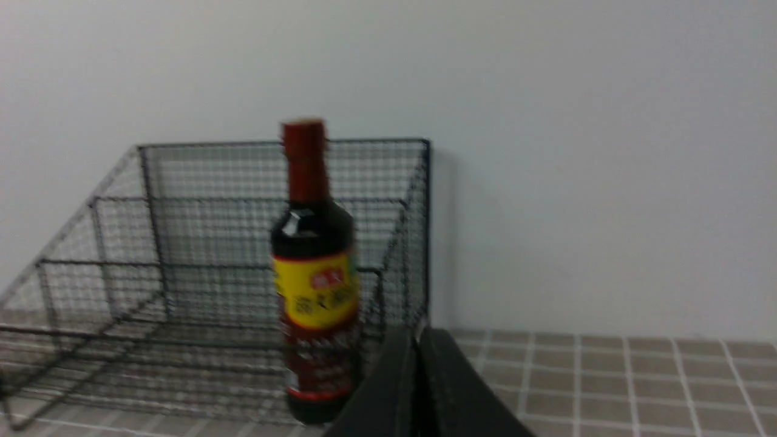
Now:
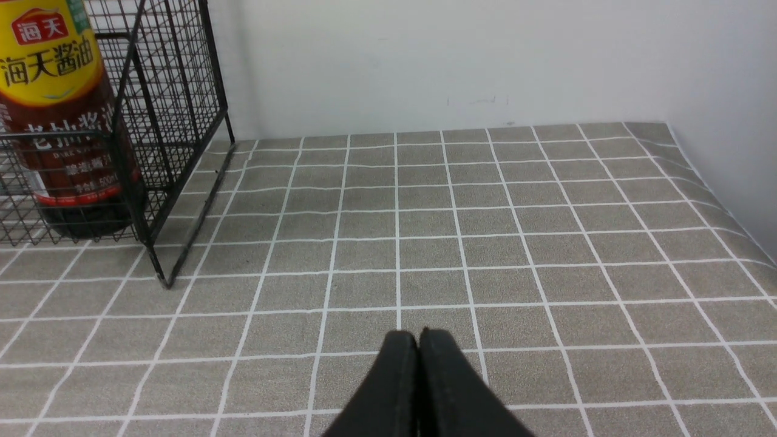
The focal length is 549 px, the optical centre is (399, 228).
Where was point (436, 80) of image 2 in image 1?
[619, 290]
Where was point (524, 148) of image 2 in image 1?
[714, 366]
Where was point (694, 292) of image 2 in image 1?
out of view
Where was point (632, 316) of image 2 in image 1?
out of view
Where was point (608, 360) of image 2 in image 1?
out of view
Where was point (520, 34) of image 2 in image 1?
[706, 256]
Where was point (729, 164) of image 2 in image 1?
out of view
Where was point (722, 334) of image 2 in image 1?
out of view
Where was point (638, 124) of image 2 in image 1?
out of view
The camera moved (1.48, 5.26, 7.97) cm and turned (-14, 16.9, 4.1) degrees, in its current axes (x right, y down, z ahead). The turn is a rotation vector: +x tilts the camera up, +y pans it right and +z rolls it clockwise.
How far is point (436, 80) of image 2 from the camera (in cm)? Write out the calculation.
Same point in image 1: (619, 290)
Lens distortion: small
Without the rotation = (619, 290) rotated by (14, -16.9, -4.1) degrees = (445, 145)
Parallax in y = 145 - 80 = 65 px
Pixels from centre = 145 - 228 = -83 px
Depth = (focal length * move down - pixels from centre * move ahead) / parallax = (549 * 5.26 - (-83) * 7.97) / 65 = (2887.74 - (-661.51)) / 65 = 3549.25 / 65 = 54.6 cm
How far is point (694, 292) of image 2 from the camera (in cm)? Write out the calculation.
Same point in image 1: out of view, so can't triangulate
Depth: about 36.5 cm
